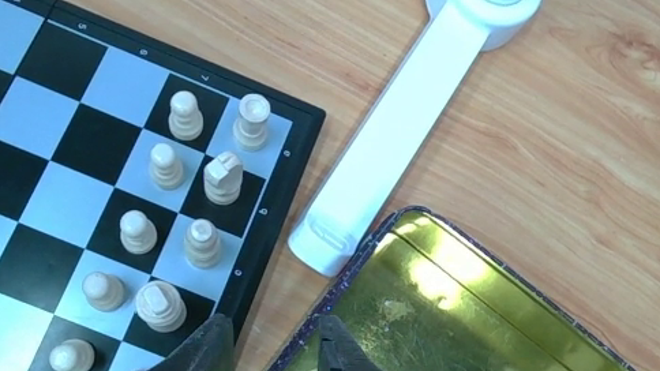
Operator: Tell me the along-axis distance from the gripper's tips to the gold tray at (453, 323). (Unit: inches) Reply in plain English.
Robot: Moving straight along its axis, the tool tip reaches the level of the gold tray at (453, 323) after 3.3 in.
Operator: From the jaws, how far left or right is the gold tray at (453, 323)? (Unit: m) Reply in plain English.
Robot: The left-right offset of the gold tray at (453, 323) with respect to the end effector is 0.084 m to the right.
